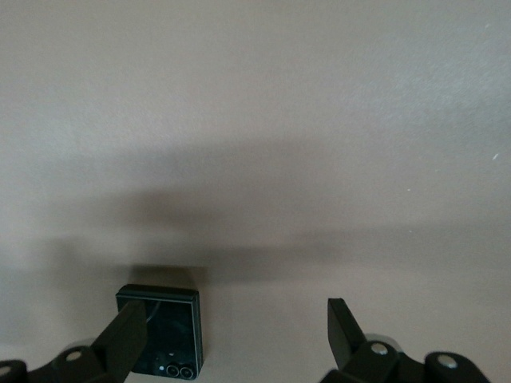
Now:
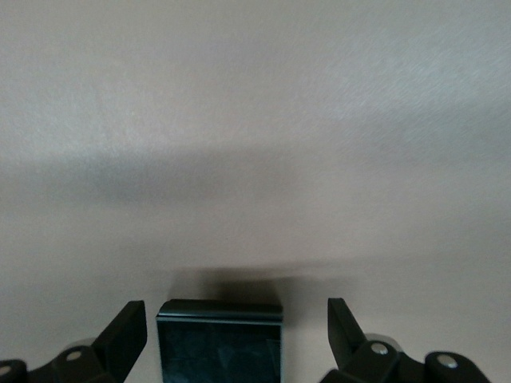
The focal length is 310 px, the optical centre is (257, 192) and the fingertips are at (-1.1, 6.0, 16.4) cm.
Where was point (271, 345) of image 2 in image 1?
[184, 317]
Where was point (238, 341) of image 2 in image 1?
[166, 313]
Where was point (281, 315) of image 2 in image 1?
[194, 297]
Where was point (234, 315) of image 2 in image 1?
[164, 296]
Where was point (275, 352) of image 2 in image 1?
[188, 323]
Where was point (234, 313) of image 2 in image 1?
[164, 294]
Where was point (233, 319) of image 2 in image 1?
[163, 298]
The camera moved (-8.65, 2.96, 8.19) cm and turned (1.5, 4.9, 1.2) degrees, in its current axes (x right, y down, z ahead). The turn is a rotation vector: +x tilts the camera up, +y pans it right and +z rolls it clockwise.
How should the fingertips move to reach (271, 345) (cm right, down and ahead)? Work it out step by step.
Match in image 1: (184, 317)
Lens distortion: small
Corrected for the turn = (184, 317) rotated by (-1.5, -4.9, -1.2) degrees = (157, 332)
Shift in x = 157 - 271 = -114 px
Pixels from centre = 157 - 257 = -100 px
Depth = (focal length × move right - pixels from centre × move ahead) / shift = (310 × (-8.65) - (-100) × 8.19) / (-114) = (-2681.5 - (-819)) / (-114) = -1862.5 / (-114) = 16.3 cm
Right of the camera = (x - centre x) × depth / focal length = (271 - 257) × 16.3 / 310 = 0.7 cm
Down from the camera = (y - centre y) × depth / focal length = (345 - 192) × 16.3 / 310 = 8.0 cm
Offset = (right, down, depth) - fingertips = (0.7, 8.0, 16.3) - (-1.1, 6.0, 16.4) = (1.8, 2.0, -0.1) cm
Is that point where the fingertips would close? no
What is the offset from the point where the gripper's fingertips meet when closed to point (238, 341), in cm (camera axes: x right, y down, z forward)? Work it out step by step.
Match in image 1: (166, 313)
Lens distortion: small
Corrected for the turn = (166, 313) rotated by (-1.5, -4.9, -1.2) degrees = (138, 328)
Shift in x = 138 - 238 = -100 px
Pixels from centre = 138 - 257 = -119 px
Depth = (focal length × move right - pixels from centre × move ahead) / shift = (310 × (-8.65) - (-119) × 8.19) / (-100) = (-2681.5 - (-974.61)) / (-100) = -1706.89 / (-100) = 17.1 cm
Right of the camera = (x - centre x) × depth / focal length = (238 - 257) × 17.1 / 310 = -1.0 cm
Down from the camera = (y - centre y) × depth / focal length = (341 - 192) × 17.1 / 310 = 8.2 cm
Offset = (right, down, depth) - fingertips = (-1.0, 8.2, 17.1) - (-1.1, 6.0, 16.4) = (0.1, 2.2, 0.7) cm
Is that point where the fingertips would close? no
